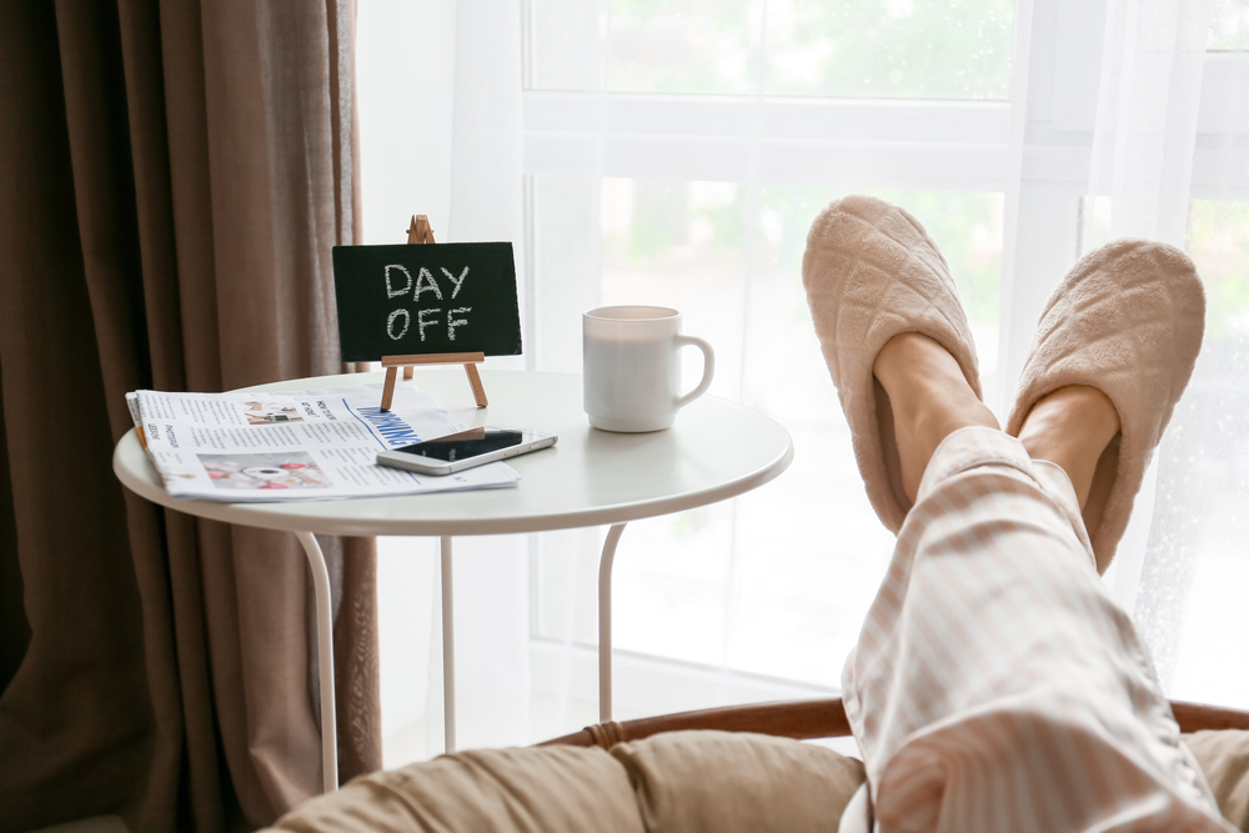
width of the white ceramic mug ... 9.3 cm
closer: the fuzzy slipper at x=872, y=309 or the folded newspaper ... the folded newspaper
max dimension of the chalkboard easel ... 15.0 cm
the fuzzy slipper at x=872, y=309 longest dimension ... 29.5 cm
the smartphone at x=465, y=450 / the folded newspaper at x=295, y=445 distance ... 12.1 cm
